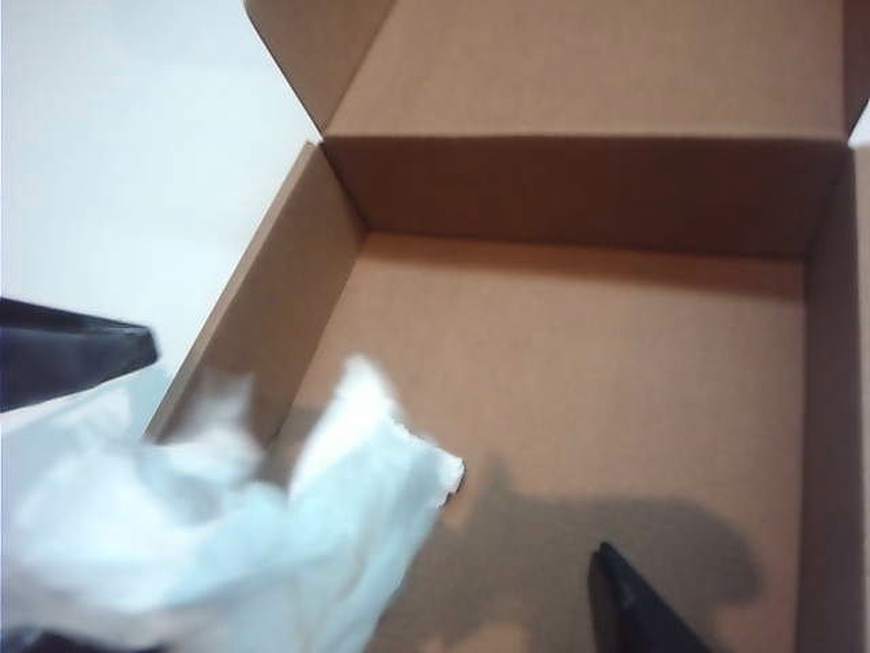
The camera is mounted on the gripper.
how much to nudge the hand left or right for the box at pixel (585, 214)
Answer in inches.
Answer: right by 2.5
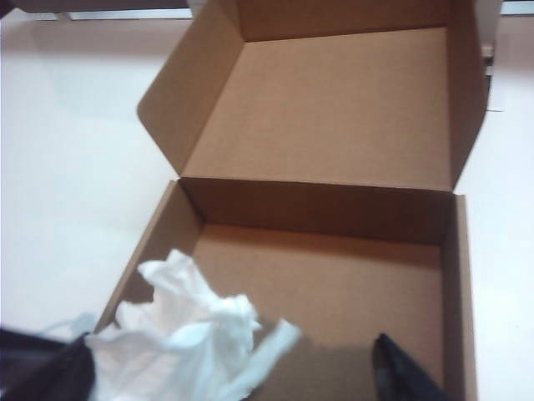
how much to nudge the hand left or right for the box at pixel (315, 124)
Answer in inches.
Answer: right by 1.5
